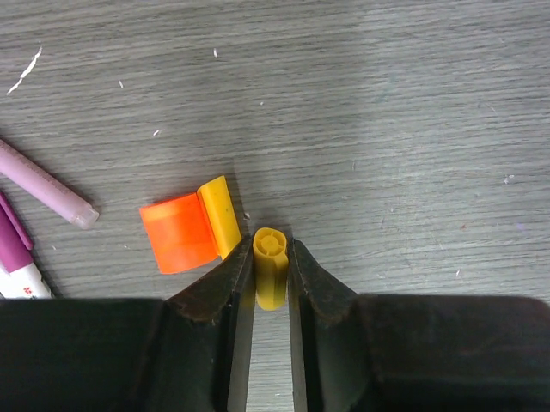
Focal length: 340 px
The photo places the point at (215, 157) at a depth of 14.9 centimeters.
By my estimate, the point at (218, 71) is 14.1 centimeters from the camera.
From the viewpoint of this photo, the point at (348, 178) is 14.9 centimeters away.
The point at (467, 120) has a depth from the camera of 14.2 centimeters.
Seen from the camera, the point at (2, 115) lies at a depth of 14.8 centimeters.
